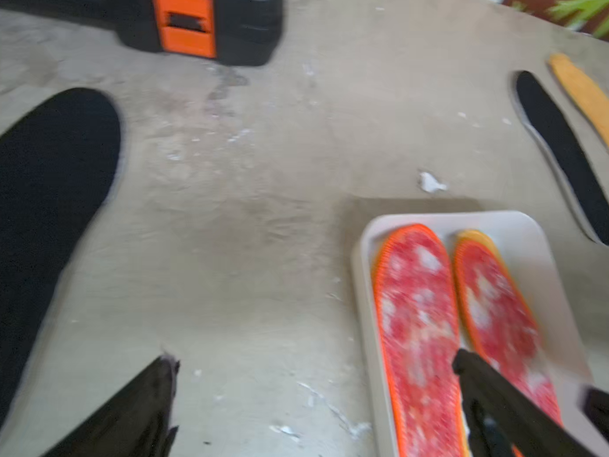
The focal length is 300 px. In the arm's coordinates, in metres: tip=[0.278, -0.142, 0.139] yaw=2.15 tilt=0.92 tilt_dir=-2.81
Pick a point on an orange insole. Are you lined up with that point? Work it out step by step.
Orange insole: at (414, 282)
Where the gripper would land if lowered vertically: (265, 358)
Offset right in the image ≈ 0.108 m
Offset up in the image ≈ 0.050 m
Image right, in the arm's axes = (cos(yaw), sin(yaw)) = (cos(2.15), sin(2.15)) = (-0.547, 0.837)
Image up, in the arm's axes = (-sin(yaw), cos(yaw)) = (-0.837, -0.547)
Move = offset right × image right + offset up × image up = 0.108 × (-0.547, 0.837) + 0.050 × (-0.837, -0.547) = (-0.101, 0.063) m
Goal = tip + move = (0.278, -0.142) + (-0.101, 0.063) = (0.177, -0.079) m
Length of the move = √((-0.101)² + 0.063²) = 0.119 m
Lined up (within 0.02 m)? 0.119 ≥ 0.02, so no
